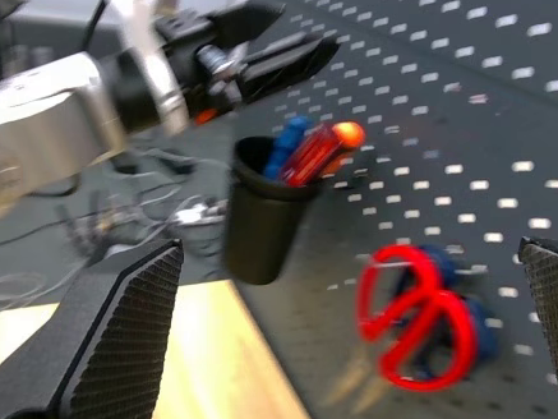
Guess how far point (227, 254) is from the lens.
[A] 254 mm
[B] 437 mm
[B]
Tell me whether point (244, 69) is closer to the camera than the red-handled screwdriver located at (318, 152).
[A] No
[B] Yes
[B]
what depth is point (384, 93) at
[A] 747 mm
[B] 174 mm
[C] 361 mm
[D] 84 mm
[C]
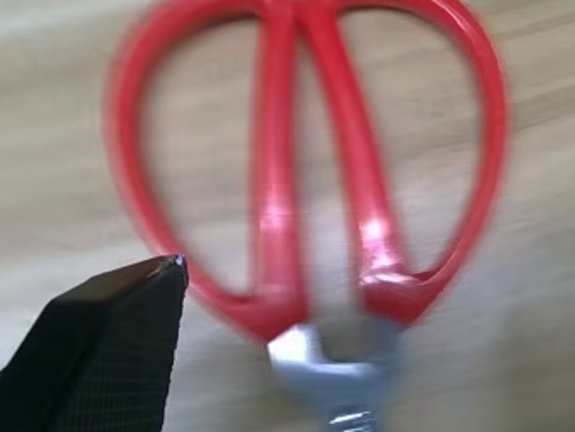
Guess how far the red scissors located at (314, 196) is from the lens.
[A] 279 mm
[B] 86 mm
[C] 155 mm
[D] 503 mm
[C]
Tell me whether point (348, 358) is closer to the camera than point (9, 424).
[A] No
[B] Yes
[A]
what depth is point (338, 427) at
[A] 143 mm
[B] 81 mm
[A]
